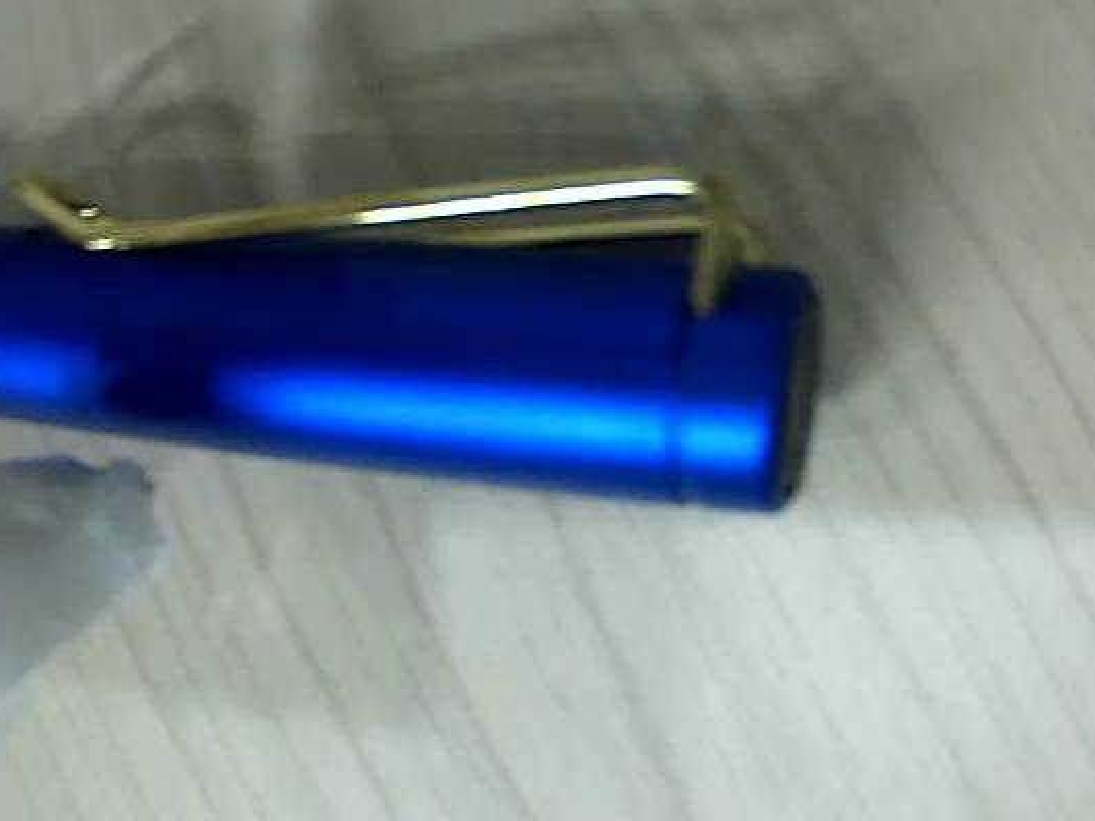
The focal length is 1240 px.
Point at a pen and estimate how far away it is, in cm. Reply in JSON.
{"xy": [429, 377], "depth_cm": 5.7}
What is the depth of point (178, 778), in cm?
7.5
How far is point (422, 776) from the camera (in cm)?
7.0
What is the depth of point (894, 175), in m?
0.063
